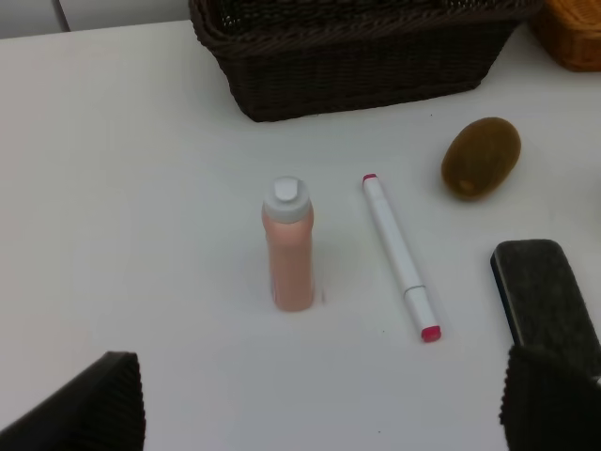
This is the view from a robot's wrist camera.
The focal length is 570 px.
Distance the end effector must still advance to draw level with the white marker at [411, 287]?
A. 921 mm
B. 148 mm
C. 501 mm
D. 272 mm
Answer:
D. 272 mm
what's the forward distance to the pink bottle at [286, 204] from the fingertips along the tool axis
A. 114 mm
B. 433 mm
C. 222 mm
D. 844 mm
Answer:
C. 222 mm
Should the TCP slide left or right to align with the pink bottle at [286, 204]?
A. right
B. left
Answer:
B. left
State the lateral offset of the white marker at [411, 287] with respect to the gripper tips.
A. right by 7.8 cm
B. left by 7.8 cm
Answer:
A. right by 7.8 cm
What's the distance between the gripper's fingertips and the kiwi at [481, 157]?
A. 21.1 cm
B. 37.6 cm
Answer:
B. 37.6 cm
